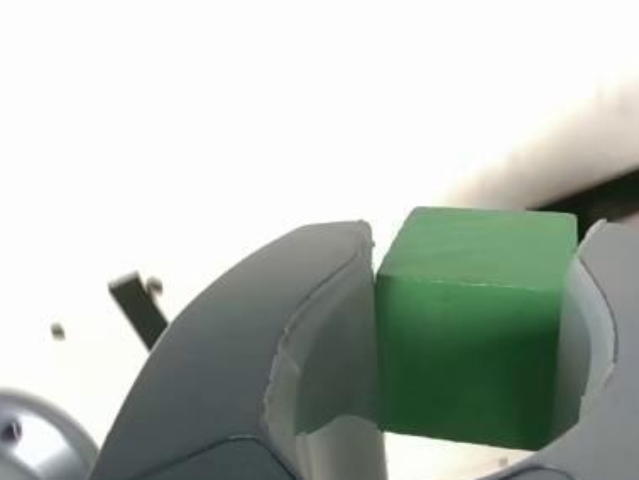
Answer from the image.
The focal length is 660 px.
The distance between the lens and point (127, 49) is 27.8 centimetres.
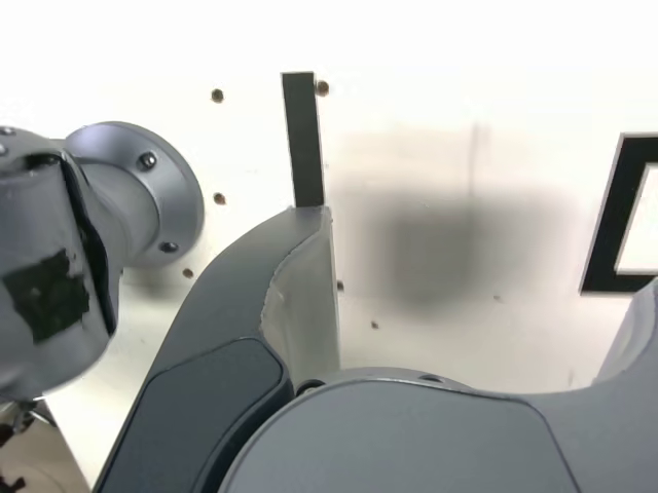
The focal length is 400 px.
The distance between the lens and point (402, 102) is 22.9 centimetres.
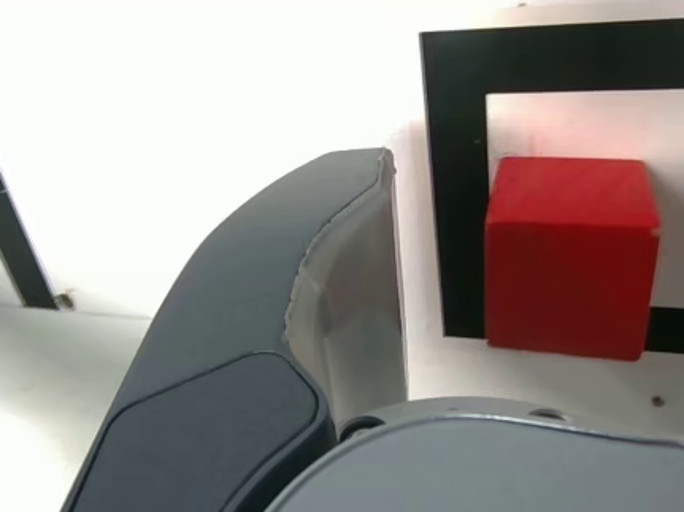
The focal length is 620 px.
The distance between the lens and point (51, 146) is 23.2 centimetres.
